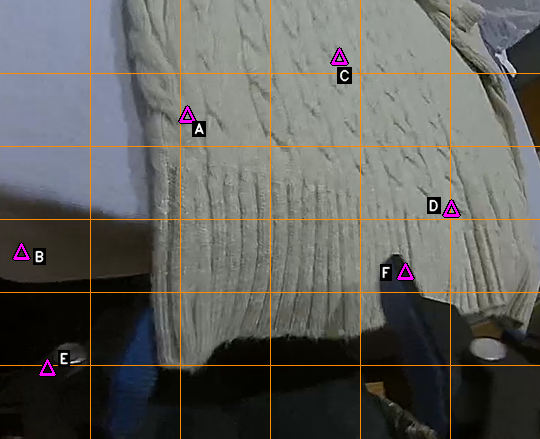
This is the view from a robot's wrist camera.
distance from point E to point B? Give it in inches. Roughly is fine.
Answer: 1 inch
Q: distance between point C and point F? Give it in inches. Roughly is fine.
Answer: 4 inches
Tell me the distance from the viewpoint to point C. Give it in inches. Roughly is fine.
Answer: 6 inches
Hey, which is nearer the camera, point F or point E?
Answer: point E
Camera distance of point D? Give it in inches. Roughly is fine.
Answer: 8 inches
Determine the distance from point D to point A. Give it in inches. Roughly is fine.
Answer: 6 inches
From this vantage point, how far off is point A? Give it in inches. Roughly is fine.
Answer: 4 inches
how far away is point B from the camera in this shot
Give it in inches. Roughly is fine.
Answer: 3 inches
